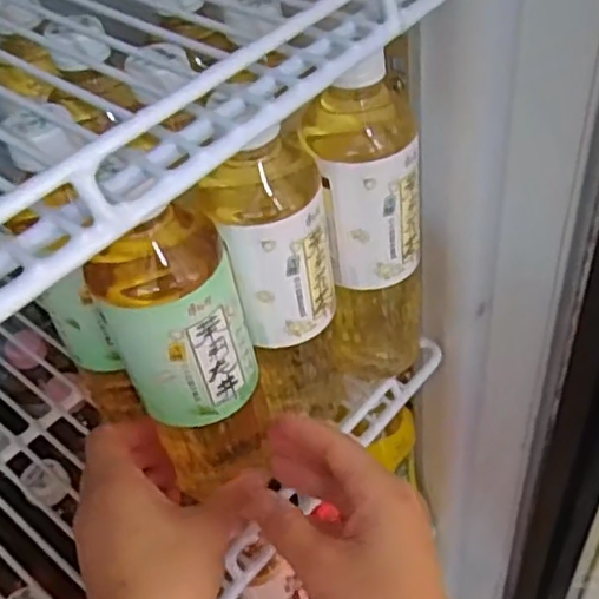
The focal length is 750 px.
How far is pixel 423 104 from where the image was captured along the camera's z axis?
0.39 metres

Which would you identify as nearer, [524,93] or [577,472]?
[524,93]

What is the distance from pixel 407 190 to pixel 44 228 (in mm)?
205

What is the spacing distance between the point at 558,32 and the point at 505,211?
10.6 centimetres

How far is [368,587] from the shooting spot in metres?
0.32

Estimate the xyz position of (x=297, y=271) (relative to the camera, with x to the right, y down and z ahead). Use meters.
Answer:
(-0.001, -0.013, 0.364)

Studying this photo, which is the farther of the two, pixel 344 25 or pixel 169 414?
pixel 169 414

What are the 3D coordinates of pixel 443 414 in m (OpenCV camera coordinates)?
(0.109, 0.087, 0.563)

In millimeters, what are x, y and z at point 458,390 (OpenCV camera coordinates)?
(113, 65, 528)

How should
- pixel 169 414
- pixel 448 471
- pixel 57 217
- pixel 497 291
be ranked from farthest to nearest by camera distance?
pixel 448 471, pixel 497 291, pixel 169 414, pixel 57 217

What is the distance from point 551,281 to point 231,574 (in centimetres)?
23.5

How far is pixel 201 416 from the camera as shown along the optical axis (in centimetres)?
37.1

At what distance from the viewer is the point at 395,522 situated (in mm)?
335

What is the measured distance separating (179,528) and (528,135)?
0.816 feet

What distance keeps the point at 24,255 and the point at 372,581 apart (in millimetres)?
199

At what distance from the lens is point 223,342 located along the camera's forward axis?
1.142 feet

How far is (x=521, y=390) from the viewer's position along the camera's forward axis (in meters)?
0.49

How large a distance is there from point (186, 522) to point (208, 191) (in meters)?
0.16

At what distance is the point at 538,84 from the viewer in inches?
13.08

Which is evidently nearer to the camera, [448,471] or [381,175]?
[381,175]

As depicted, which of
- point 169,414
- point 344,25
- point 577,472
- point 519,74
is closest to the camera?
point 344,25

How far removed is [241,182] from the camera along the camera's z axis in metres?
0.34

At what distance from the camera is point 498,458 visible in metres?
0.56
